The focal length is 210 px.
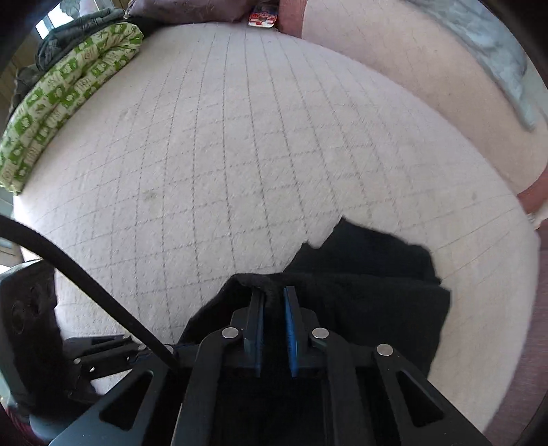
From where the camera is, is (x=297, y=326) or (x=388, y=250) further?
(x=388, y=250)

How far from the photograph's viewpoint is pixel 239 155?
21.2 centimetres

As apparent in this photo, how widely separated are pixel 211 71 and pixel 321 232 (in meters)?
0.308

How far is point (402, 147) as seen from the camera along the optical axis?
0.720 feet

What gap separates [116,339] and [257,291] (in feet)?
0.468

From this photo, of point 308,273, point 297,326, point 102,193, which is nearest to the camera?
point 297,326

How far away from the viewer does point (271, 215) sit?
196 millimetres

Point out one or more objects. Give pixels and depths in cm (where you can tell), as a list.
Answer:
- green-patterned folded quilt [65,93]
- bed cover [240,137]: 21.8 cm
- pants [370,285]: 15.2 cm
- black cable [86,281]

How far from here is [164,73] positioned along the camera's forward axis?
0.259 metres

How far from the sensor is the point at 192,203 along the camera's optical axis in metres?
0.198

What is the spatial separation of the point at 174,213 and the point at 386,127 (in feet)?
0.935

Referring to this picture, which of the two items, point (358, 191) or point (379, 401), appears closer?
point (379, 401)

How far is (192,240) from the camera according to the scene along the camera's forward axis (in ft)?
0.618

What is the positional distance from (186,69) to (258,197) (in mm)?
294

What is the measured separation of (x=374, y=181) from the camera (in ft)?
0.676

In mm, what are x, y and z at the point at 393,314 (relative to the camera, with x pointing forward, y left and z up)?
(143, -100, -64)

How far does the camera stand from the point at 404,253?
0.572 feet

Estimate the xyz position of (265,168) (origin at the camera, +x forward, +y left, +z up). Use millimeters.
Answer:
(208, 5, 70)
